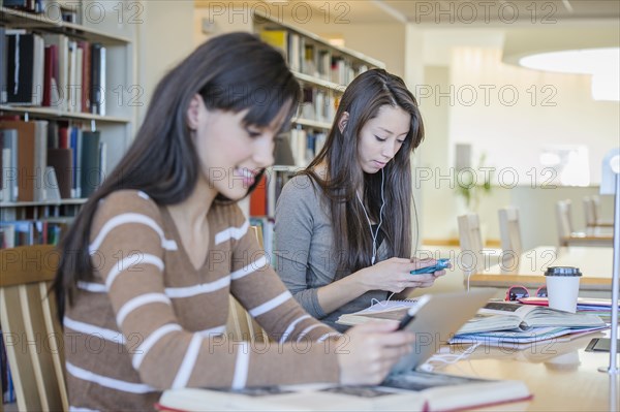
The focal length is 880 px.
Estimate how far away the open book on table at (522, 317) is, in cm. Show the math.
Opposite edges: (456, 332), (605, 324)
True span ≈ 30.7 cm
Span in pixels = √((605 − 456)² + (332 − 324)²) = 149 px
Distance = focal length × true span ÷ span in pixels = 880 × 30.7 ÷ 149 = 181.3 cm
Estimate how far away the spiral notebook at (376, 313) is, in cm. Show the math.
Opposite edges: (338, 317), (410, 308)
True span ≈ 14.3 cm
Span in pixels = √((410 − 338)² + (317 − 308)²) = 73 px
Distance = focal length × true span ÷ span in pixels = 880 × 14.3 ÷ 73 = 172.4 cm
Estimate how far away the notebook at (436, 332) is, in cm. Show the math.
Opposite edges: (392, 375), (478, 289)
True span ≈ 16.8 cm
Span in pixels = √((478 − 392)² + (375 − 289)²) = 122 px
Distance = focal length × true span ÷ span in pixels = 880 × 16.8 ÷ 122 = 121.2 cm
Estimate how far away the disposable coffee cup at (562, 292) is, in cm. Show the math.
Opposite edges: (563, 266), (563, 311)
True span ≈ 10.1 cm
Span in pixels = 311 − 266 = 45 px
Distance = focal length × true span ÷ span in pixels = 880 × 10.1 ÷ 45 = 197.5 cm
